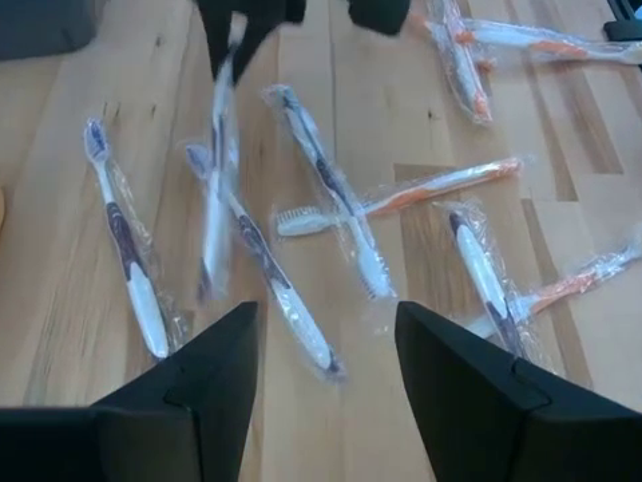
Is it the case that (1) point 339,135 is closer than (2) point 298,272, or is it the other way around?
(2) point 298,272

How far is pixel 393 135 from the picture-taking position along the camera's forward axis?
0.332 m

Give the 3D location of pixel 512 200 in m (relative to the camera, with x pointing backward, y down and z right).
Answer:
(-0.316, -0.029, 0.136)

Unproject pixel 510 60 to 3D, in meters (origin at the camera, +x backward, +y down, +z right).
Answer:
(-0.384, -0.156, 0.164)

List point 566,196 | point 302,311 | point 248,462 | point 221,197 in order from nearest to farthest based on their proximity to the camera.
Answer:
point 248,462
point 302,311
point 221,197
point 566,196

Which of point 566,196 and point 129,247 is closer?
point 129,247

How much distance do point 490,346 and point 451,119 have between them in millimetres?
296

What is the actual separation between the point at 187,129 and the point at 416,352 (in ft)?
0.898

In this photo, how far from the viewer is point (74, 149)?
29.8 cm

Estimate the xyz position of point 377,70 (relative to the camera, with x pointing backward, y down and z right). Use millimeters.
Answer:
(-363, -142, 47)

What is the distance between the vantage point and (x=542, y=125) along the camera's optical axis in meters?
0.352

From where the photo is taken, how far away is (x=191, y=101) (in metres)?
0.329

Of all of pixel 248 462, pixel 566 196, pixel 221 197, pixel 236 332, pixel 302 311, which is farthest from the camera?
pixel 566 196

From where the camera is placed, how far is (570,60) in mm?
392

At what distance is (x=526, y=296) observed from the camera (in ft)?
0.909

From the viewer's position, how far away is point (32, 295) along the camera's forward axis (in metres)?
0.248

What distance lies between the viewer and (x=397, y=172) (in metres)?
0.317

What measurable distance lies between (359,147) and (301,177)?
0.051 meters

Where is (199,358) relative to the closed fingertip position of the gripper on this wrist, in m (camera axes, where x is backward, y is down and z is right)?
(0.038, 0.000, -0.024)

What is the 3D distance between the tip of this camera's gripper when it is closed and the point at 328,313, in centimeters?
15.4

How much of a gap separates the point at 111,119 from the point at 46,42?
8.8 cm

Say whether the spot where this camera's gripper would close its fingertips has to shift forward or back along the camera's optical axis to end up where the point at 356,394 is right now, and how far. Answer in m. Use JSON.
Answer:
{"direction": "forward", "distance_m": 0.133}

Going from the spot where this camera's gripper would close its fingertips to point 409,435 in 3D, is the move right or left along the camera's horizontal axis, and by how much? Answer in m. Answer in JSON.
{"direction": "right", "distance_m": 0.044}

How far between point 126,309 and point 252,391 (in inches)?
7.40

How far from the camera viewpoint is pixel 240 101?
0.333m

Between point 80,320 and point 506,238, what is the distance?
0.275 metres

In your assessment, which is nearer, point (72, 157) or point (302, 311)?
point (302, 311)
